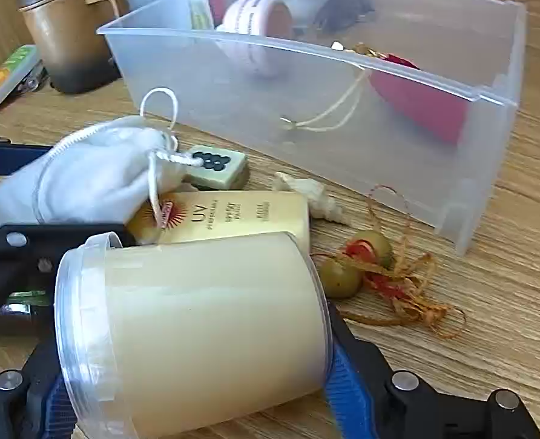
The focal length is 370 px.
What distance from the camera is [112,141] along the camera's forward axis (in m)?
0.14

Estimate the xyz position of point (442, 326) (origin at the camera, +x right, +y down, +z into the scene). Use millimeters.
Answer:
(70, 42, 134)

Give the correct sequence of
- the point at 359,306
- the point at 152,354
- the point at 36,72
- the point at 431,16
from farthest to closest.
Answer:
the point at 36,72 > the point at 431,16 > the point at 359,306 > the point at 152,354

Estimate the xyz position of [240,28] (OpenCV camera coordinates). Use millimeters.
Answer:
(-15, -124, 221)

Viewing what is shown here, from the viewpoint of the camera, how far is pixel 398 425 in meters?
0.07

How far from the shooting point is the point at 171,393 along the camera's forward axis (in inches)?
3.19

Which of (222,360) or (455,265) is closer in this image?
(222,360)

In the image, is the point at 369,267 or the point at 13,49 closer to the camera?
the point at 369,267

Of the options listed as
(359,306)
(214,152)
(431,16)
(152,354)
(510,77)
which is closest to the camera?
(152,354)

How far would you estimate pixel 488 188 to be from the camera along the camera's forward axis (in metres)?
0.13

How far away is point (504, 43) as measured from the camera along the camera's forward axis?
0.663 feet

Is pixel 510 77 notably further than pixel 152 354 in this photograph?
Yes

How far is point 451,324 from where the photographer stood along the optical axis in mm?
134

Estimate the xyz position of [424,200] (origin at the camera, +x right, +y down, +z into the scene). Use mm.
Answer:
(69, -8, 157)

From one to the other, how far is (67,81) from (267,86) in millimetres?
241

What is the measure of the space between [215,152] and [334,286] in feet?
0.32

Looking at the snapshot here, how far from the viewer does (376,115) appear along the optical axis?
14.3 cm

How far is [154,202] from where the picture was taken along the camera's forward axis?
135mm

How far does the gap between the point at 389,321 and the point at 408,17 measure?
8.66 inches

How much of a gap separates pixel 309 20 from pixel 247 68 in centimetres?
17.2

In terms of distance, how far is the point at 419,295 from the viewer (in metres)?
0.14

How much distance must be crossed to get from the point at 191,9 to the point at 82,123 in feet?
0.44

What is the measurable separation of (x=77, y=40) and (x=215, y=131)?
176 millimetres
